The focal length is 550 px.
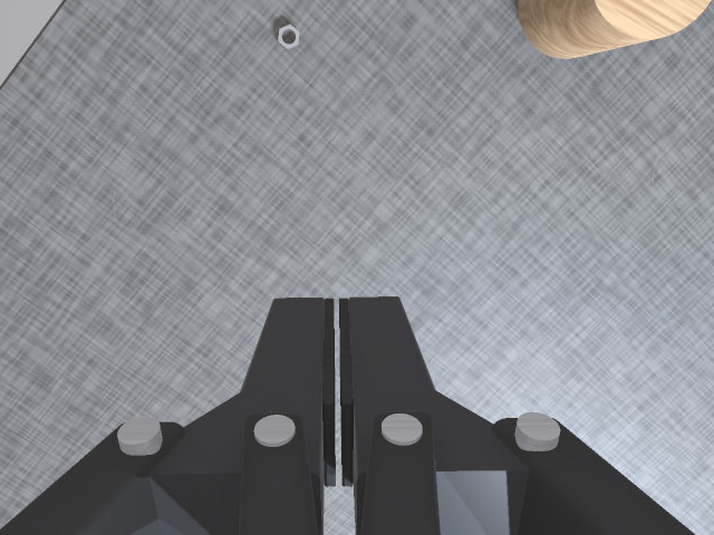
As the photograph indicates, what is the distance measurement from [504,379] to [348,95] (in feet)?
0.600

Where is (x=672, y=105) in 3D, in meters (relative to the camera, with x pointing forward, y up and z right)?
(0.291, 0.084, 0.164)

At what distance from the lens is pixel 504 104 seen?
0.923 ft

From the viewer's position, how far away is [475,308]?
12.14 inches

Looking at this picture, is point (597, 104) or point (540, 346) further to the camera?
point (540, 346)

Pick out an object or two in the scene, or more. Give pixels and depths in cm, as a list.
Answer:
- nut (288,29): 25.7 cm

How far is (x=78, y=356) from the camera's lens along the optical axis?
29.0 centimetres

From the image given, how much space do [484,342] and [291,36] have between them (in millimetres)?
193

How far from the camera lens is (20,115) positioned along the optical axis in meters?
0.256

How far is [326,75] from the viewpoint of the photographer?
0.878ft

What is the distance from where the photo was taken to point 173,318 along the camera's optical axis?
29.0 centimetres

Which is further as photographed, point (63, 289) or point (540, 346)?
point (540, 346)

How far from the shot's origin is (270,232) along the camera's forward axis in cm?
28.4

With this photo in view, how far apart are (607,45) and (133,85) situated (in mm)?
214

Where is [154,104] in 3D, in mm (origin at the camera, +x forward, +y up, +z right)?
(262, 80, -99)

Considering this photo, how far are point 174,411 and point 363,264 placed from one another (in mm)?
135

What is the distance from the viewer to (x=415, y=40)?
0.268 m
